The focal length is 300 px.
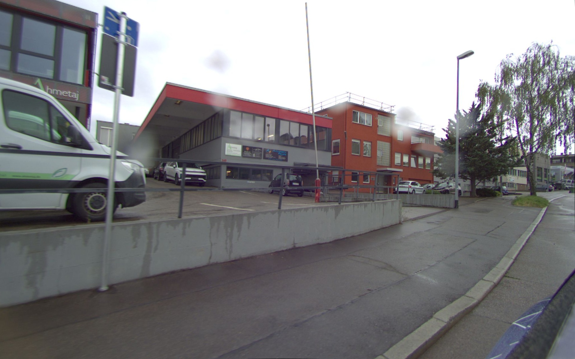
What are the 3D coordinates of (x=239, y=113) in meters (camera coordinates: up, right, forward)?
(4.85, -3.60, 24.03)

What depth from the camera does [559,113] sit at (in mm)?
24311

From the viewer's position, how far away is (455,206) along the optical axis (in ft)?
53.3

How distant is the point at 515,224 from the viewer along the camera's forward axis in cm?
1032

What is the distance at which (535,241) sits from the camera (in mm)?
7760

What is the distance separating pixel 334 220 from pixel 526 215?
1172 centimetres

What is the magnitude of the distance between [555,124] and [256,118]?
2533 centimetres

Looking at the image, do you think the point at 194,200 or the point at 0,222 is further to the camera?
the point at 194,200

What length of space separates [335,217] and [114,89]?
4922mm

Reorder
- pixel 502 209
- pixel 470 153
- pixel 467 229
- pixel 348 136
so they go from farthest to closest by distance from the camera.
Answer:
pixel 348 136
pixel 470 153
pixel 502 209
pixel 467 229

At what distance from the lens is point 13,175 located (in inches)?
179

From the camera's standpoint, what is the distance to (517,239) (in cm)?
773

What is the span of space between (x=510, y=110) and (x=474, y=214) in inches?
997

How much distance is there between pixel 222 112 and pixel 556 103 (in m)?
25.7

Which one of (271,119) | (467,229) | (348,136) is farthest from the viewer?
(348,136)

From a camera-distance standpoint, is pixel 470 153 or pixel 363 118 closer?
pixel 470 153

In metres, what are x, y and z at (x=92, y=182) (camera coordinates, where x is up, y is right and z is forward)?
(-0.11, -3.35, 5.23)

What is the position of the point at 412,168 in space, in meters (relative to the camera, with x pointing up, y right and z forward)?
(0.99, 18.23, 41.91)

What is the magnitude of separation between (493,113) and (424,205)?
15861 mm

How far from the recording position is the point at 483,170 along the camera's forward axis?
28351 mm

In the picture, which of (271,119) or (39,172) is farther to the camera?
(271,119)

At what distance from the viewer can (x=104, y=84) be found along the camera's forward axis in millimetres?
3499

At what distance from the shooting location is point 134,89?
12.5 feet
